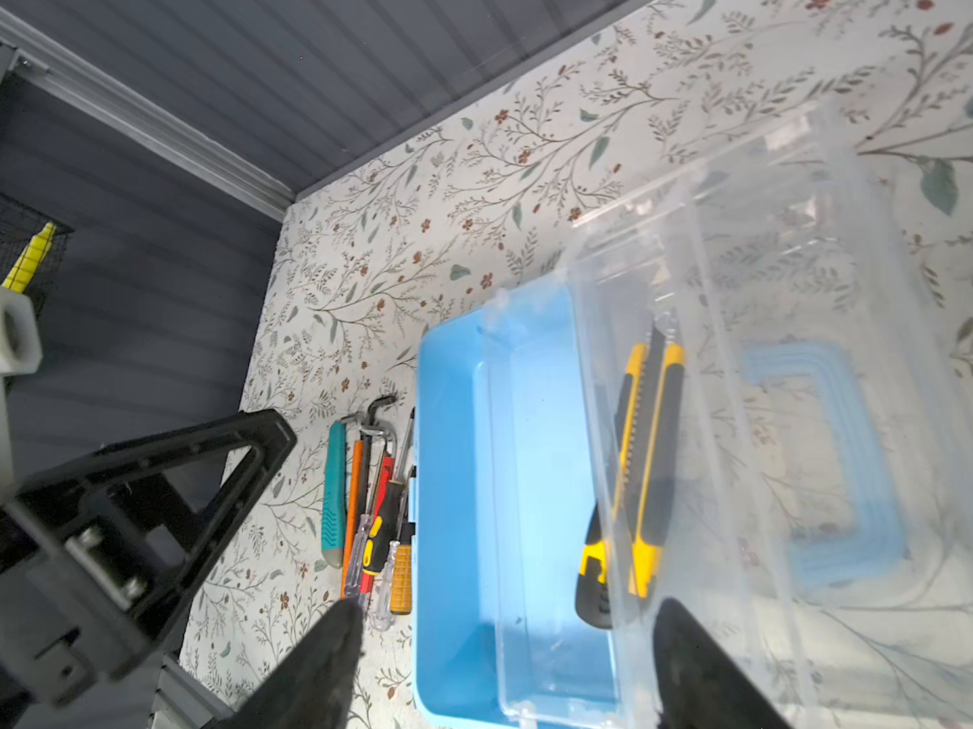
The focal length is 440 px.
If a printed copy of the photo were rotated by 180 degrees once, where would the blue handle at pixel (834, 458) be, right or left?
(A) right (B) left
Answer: (B) left
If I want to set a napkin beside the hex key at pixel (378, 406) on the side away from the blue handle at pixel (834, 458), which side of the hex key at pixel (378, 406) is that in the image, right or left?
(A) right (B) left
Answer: (B) left
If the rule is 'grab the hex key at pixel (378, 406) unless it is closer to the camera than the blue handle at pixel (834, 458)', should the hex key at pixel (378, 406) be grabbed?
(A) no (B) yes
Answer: (B) yes
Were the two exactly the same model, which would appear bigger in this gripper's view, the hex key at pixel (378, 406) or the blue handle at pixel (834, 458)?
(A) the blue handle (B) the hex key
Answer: (A) the blue handle
